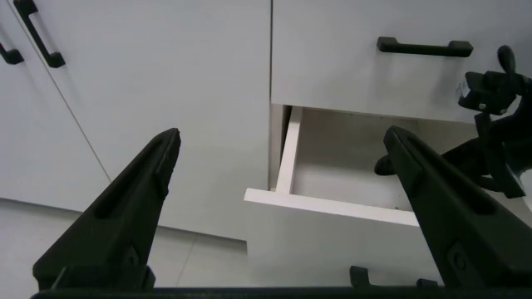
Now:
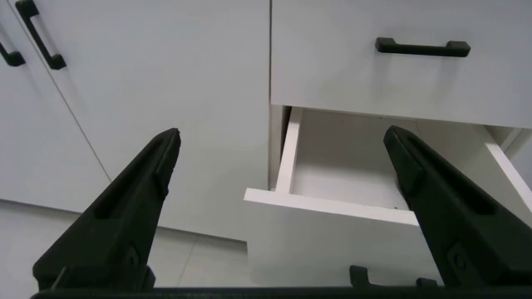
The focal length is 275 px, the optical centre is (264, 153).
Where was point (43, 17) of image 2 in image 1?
[42, 15]
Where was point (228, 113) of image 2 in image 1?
[228, 112]
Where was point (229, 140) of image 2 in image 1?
[229, 140]
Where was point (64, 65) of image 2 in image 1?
[63, 63]
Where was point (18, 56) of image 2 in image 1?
[17, 54]
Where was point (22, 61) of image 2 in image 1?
[21, 59]
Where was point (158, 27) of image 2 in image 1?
[158, 26]
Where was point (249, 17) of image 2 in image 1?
[250, 15]
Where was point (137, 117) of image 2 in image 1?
[137, 116]
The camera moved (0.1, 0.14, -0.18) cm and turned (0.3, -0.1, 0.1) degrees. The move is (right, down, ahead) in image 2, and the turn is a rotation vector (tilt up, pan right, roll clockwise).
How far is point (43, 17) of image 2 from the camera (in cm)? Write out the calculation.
In image 1: (42, 15)
Lens distortion: small
With the camera's turn undone = (42, 15) rotated by (-0.3, 0.1, -0.1) degrees = (43, 17)
Shift in x = 43 − 43 = 0 px, too small to triangulate
Depth by eye ≈ 41.7 cm
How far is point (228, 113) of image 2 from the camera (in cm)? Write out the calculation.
In image 1: (228, 112)
Lens distortion: small
With the camera's turn undone = (228, 112) rotated by (-0.3, 0.1, -0.1) degrees = (228, 114)
Shift in y = 114 − 113 = 1 px, too small to triangulate
Depth by eye ≈ 46.6 cm
